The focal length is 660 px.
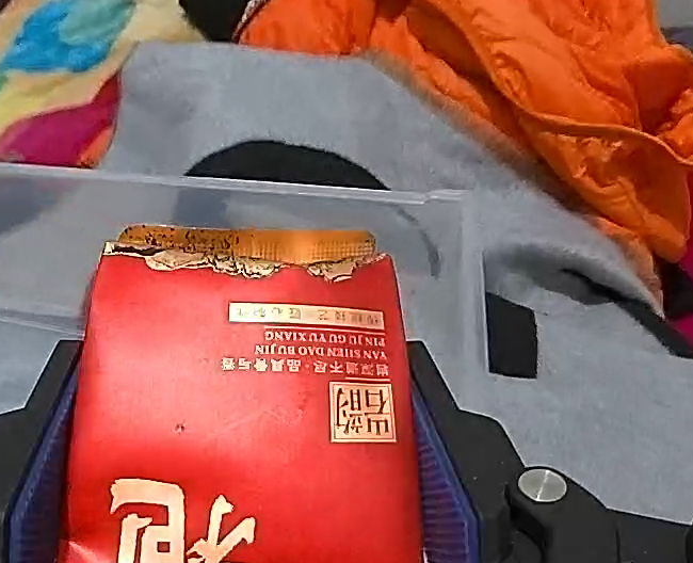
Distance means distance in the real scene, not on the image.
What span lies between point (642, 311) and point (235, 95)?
0.255 meters

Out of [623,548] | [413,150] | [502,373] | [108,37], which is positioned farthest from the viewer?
[108,37]

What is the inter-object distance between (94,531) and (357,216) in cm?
13.9

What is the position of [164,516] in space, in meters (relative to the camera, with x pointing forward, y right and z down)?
(0.087, -0.025, 0.034)

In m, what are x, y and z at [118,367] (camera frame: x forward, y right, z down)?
(0.099, -0.035, 0.014)

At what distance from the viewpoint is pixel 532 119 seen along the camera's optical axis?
0.375m

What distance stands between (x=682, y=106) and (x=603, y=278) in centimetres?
19.6

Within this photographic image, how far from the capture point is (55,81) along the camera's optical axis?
1.767 feet

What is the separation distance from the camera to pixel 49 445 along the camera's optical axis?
8.4 cm

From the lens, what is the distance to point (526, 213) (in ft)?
1.253

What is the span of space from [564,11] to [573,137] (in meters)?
0.137

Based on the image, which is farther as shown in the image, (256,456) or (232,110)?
(232,110)

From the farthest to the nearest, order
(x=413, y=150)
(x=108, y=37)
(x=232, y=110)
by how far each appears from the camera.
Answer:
(x=108, y=37) → (x=413, y=150) → (x=232, y=110)

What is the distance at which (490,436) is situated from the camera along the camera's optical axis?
0.095 m

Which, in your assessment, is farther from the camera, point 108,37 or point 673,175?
point 108,37

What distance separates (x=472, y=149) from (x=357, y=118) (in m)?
0.081

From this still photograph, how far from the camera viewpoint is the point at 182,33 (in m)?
0.589

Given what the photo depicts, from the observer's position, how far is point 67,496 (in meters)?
0.087

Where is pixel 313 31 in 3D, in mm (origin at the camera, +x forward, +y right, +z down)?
(441, -20, -175)

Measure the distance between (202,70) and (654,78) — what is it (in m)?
0.346

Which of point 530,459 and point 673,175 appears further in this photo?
point 673,175

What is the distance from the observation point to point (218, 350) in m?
0.103

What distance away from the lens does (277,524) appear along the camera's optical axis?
88 mm
